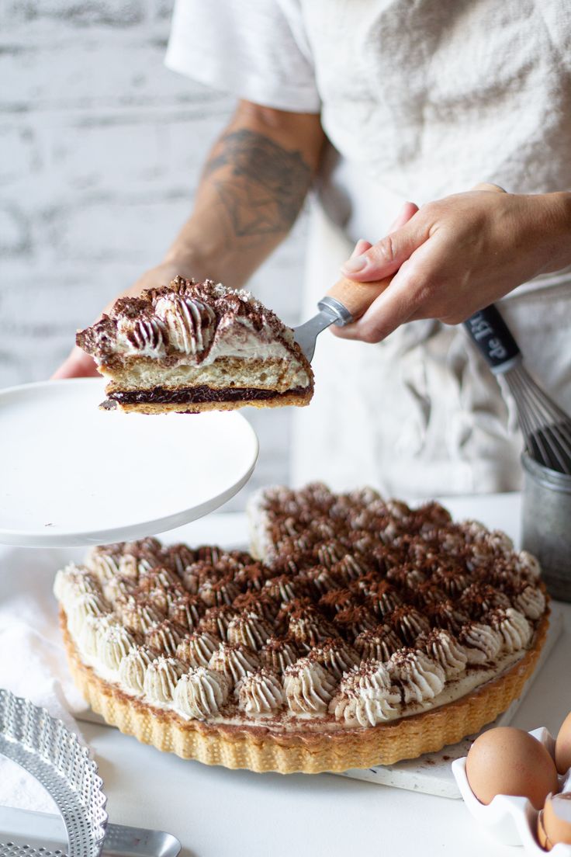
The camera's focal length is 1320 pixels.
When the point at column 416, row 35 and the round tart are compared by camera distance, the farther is the point at column 416, row 35.
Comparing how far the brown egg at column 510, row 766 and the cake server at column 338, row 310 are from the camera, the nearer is the brown egg.
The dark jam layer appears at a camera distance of 65.7 centimeters.
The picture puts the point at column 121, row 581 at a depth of 73.1 centimeters.
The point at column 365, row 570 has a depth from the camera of 73.3 centimeters.
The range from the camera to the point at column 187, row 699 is 63.8 centimeters.
